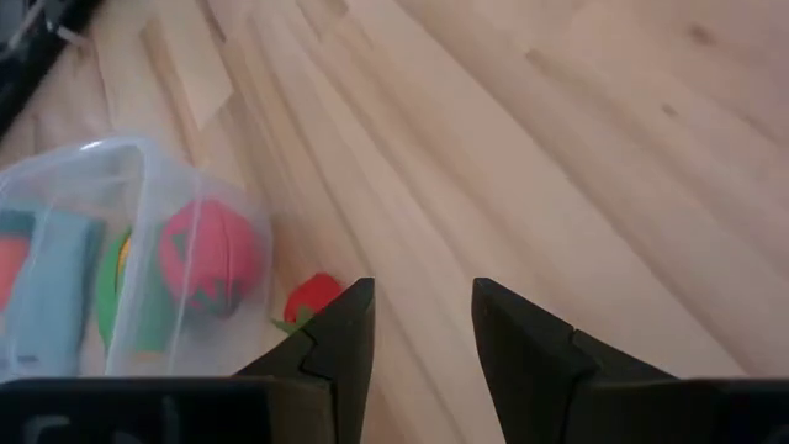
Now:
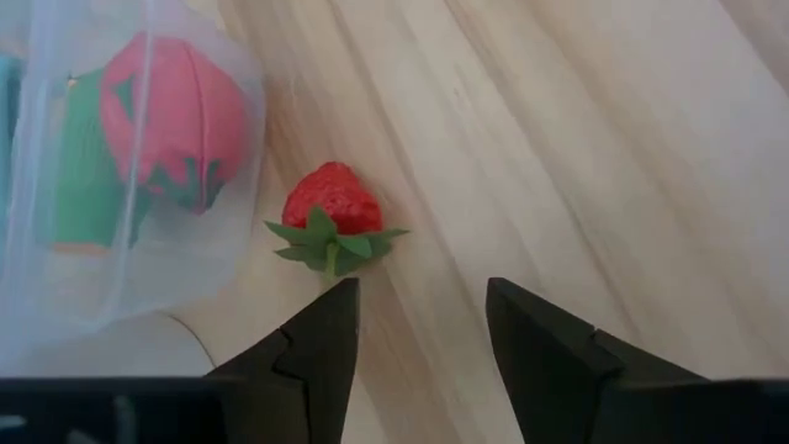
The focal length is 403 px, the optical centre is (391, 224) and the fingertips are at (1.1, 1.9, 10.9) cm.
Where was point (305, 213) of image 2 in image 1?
[298, 311]
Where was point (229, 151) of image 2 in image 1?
[246, 272]
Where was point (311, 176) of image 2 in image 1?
[304, 285]
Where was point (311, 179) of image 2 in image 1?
[304, 286]
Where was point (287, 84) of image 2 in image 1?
[287, 220]
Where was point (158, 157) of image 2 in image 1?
[198, 281]
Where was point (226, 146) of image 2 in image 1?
[244, 269]
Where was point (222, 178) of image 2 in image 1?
[242, 292]
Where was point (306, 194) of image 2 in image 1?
[300, 297]
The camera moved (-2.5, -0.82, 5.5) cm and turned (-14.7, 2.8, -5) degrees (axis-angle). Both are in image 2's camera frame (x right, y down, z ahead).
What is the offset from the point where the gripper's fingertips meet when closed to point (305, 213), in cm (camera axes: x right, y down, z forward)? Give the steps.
Match in image 1: (298, 311)
Lens distortion: small
With the camera's turn undone = (298, 311) rotated by (14.7, -2.8, 5) degrees = (276, 198)
Disparity in x = 276 - 305 = -29 px
Pixels from centre = 276 - 391 = -115 px
Depth = (focal length * move right - pixels from centre * move ahead) / disparity = (403 * (-2.5) - (-115) * 5.5) / (-29) = (-1007.5 - (-632.5)) / (-29) = -375 / (-29) = 12.9 cm
Right of the camera = (x - centre x) * depth / focal length = (305 - 391) * 12.9 / 403 = -2.8 cm
Down from the camera = (y - centre y) * depth / focal length = (213 - 224) * 12.9 / 403 = -0.4 cm
From the fingertips = (right, down, depth) - fingertips = (-2.8, -0.4, 12.9) - (1.1, 1.9, 10.9) = (-3.9, -2.3, 2.0) cm
Between the fingers? no
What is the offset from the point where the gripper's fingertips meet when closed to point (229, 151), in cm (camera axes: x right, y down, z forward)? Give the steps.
Match in image 1: (246, 272)
Lens distortion: small
With the camera's turn undone = (246, 272) rotated by (14.7, -2.8, 5) degrees = (223, 154)
Disparity in x = 223 - 229 = -6 px, too small to triangulate
Depth ~ 14.4 cm
Right of the camera = (x - centre x) * depth / focal length = (229 - 391) * 14.4 / 403 = -5.8 cm
Down from the camera = (y - centre y) * depth / focal length = (151 - 224) * 14.4 / 403 = -2.6 cm
From the fingertips = (right, down, depth) - fingertips = (-5.8, -2.6, 14.4) - (1.1, 1.9, 10.9) = (-6.9, -4.5, 3.5) cm
Between the fingers? no
